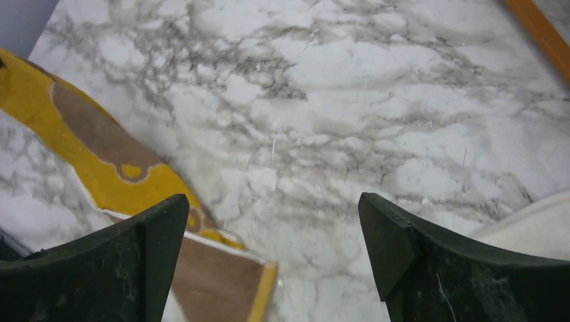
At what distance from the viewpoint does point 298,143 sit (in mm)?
375

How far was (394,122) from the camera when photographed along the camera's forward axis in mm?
348

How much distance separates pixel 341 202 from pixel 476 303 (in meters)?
0.288

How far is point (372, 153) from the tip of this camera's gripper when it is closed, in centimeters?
22.8

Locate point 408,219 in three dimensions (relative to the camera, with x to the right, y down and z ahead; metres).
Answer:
(0.043, 0.020, 0.104)

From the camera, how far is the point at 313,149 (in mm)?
368

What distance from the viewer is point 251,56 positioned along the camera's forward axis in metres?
0.418

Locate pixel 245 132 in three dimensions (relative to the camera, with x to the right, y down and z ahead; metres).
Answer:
(-0.057, -0.042, 0.398)

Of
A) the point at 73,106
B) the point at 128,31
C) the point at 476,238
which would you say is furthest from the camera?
the point at 128,31

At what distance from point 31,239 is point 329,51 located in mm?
544

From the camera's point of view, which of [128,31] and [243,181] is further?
[128,31]

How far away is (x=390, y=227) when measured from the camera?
10.8 cm

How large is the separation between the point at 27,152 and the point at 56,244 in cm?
18.2

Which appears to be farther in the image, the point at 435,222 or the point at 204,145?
the point at 204,145

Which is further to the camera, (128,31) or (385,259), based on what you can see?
(128,31)

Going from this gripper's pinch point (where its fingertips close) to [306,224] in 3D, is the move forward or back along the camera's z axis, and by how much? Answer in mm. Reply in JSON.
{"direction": "forward", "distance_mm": 204}

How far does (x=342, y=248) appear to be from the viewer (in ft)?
1.105

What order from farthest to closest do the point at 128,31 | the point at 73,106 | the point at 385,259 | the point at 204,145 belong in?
the point at 128,31 > the point at 204,145 > the point at 73,106 > the point at 385,259

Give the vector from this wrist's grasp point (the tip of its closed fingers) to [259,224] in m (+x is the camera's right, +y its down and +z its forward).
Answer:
(-0.028, 0.059, 0.219)

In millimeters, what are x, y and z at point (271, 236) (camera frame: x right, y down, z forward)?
(-19, 91, 361)

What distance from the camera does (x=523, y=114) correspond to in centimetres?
31.3

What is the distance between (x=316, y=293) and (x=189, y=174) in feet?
0.753

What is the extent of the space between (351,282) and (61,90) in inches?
15.64

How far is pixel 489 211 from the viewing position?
305 mm

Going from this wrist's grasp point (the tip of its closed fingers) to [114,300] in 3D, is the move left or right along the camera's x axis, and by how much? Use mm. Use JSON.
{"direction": "left", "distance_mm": 44}

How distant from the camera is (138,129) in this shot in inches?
17.60

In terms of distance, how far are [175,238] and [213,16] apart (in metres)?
0.418
